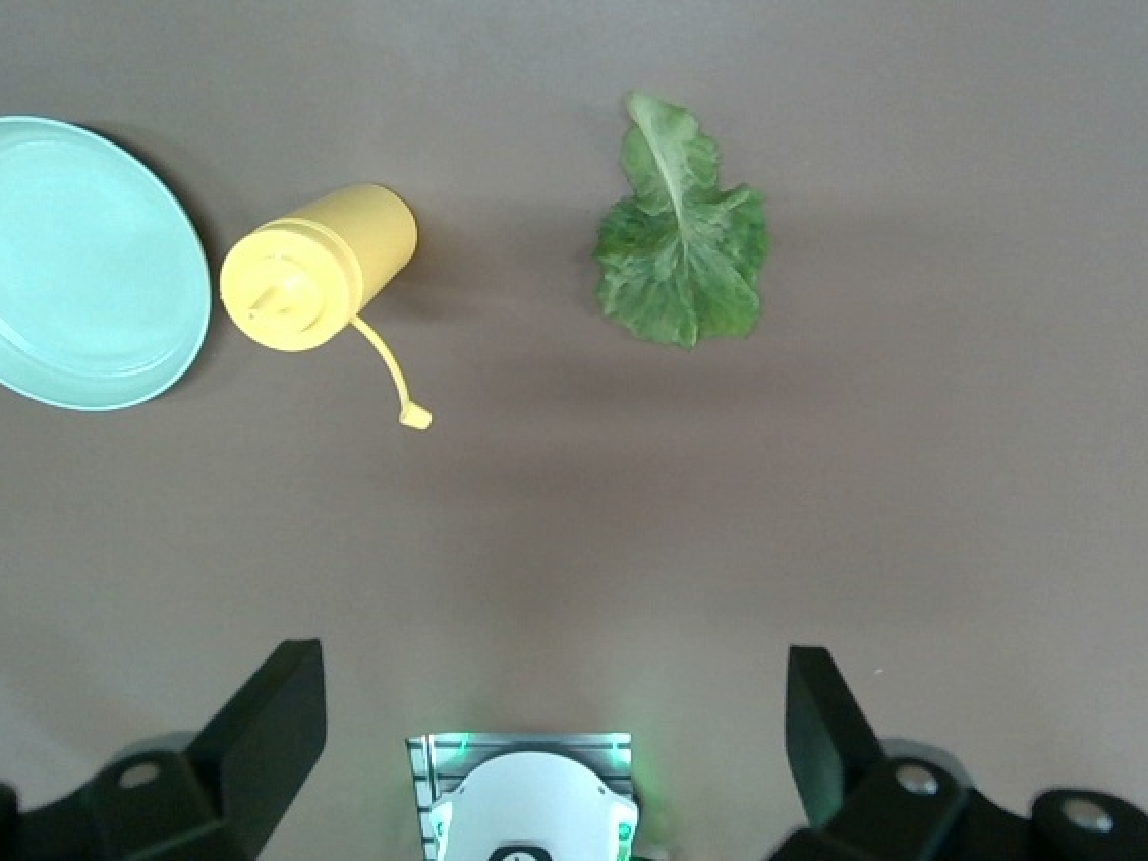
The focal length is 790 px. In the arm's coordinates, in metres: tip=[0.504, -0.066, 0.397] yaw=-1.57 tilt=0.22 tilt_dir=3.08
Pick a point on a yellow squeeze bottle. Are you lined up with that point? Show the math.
Yellow squeeze bottle: pixel (300, 279)
Spot straight below the gripper: (601, 273)
Error right in the picture ≈ -0.138 m
Error up in the picture ≈ 0.032 m
Picture right, in the arm's axes = (cos(yaw), sin(yaw)) = (cos(-1.57), sin(-1.57)) = (0.001, -1.000)
Picture up, in the arm's axes = (-sin(yaw), cos(yaw)) = (1.000, 0.001)
Move = error right × picture right + error up × picture up = -0.138 × (0.001, -1.000) + 0.032 × (1.000, 0.001) = (0.032, 0.138) m
New position = tip + move = (0.504, -0.066) + (0.032, 0.138) = (0.536, 0.072) m
Length of the move = √(0.032² + 0.138²) = 0.142 m
Lined up (within 0.02 m)? 0.142 ≥ 0.02, so no
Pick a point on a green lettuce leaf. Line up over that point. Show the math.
Green lettuce leaf: pixel (684, 241)
Spot straight below the gripper: (601, 273)
Error right in the picture ≈ 0.056 m
Error up in the picture ≈ 0.022 m
Picture right, in the arm's axes = (cos(yaw), sin(yaw)) = (cos(-1.57), sin(-1.57)) = (0.001, -1.000)
Picture up, in the arm's axes = (-sin(yaw), cos(yaw)) = (1.000, 0.001)
Move = error right × picture right + error up × picture up = 0.056 × (0.001, -1.000) + 0.022 × (1.000, 0.001) = (0.022, -0.056) m
New position = tip + move = (0.504, -0.066) + (0.022, -0.056) = (0.526, -0.122) m
Length of the move = √(0.022² + (-0.056)²) = 0.060 m
Lined up before the move (within 0.02 m)? 0.060 ≥ 0.02, so no
